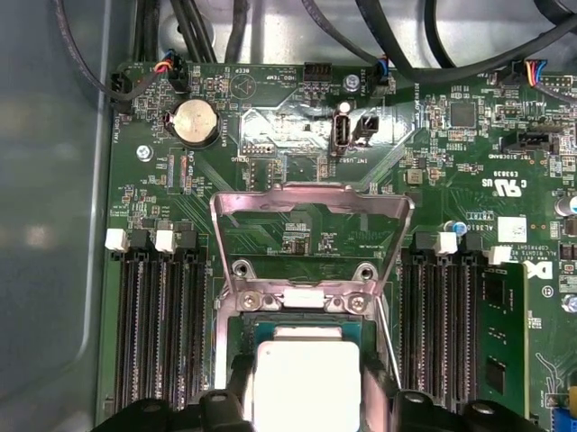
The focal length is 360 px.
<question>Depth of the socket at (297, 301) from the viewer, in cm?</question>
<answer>About 15.4 centimetres</answer>
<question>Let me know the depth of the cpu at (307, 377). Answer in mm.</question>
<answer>About 145 millimetres</answer>
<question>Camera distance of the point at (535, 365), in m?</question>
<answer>About 0.157 metres</answer>
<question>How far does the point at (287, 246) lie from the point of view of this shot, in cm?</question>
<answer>About 16.1 centimetres</answer>
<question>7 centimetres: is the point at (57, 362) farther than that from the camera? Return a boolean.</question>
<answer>True</answer>
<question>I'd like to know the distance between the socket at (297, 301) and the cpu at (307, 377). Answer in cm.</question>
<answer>About 3.1 centimetres</answer>
